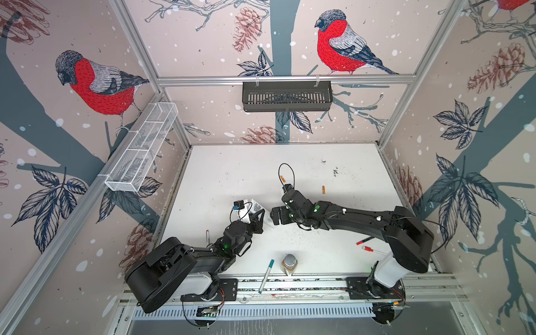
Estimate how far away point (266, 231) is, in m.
0.90
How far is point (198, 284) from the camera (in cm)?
59.2
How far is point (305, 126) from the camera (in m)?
1.22
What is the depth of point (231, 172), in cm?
111.4
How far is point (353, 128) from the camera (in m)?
1.22
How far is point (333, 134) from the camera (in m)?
1.24
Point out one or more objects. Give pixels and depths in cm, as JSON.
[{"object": "silver metal binder clip", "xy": [289, 262], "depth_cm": 70.7}]
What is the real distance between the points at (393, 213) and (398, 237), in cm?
6.4
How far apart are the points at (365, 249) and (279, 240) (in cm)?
35.7
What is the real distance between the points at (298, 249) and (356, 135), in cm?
76.5
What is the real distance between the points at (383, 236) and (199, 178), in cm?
91.4
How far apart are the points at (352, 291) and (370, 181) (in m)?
0.54
